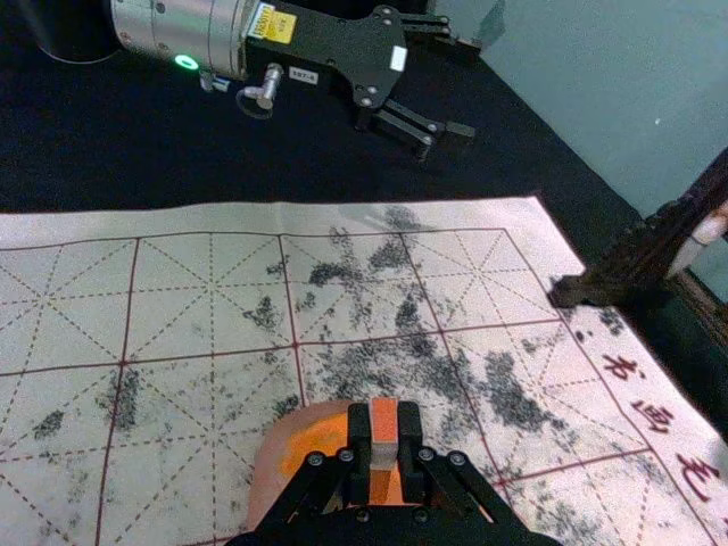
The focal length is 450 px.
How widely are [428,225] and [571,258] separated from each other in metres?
0.12

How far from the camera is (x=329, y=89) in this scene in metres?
0.28

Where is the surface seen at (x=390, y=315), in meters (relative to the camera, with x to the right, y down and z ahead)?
(0.020, 0.029, 0.306)

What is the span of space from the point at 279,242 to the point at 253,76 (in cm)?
11.6

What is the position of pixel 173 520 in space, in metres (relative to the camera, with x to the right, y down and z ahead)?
(-0.087, 0.114, 0.205)

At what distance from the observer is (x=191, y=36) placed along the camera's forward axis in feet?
0.85

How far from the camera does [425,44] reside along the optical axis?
302 mm

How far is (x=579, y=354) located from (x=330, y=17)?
0.28 meters

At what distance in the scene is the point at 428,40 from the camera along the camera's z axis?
0.30m

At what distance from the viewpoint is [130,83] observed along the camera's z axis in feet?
1.53

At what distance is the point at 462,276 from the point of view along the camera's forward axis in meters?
0.34

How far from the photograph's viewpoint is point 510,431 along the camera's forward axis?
26.0cm

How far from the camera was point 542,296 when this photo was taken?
1.116 feet

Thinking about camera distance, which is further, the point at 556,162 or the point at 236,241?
the point at 556,162

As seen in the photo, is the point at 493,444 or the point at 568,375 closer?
the point at 493,444

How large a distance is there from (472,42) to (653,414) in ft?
0.88

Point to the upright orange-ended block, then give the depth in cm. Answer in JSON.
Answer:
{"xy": [386, 424], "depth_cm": 15.4}
